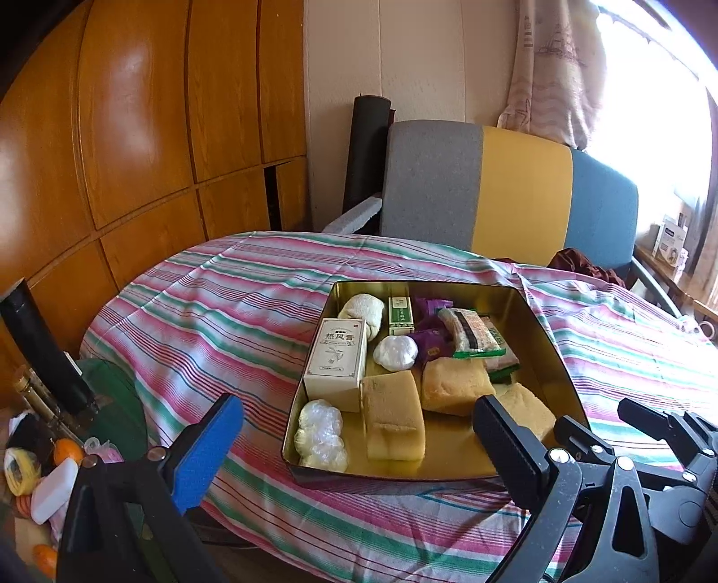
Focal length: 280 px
- At what distance from the camera does the surface at [438, 305] appear? [millimetres]
- About 369 mm
- camera to the surface at [371, 158] distance pls
[millimetres]
- About 1055 mm
- Which one is deeper in the image, the surface at [311, 418] or the surface at [163, 145]?
- The surface at [163, 145]
- Does the surface at [259, 462] or the surface at [365, 166] sit farther from the camera?
- The surface at [365, 166]
- The surface at [163, 145] from the surface at [438, 305], distance? [millimetres]
- About 865 mm
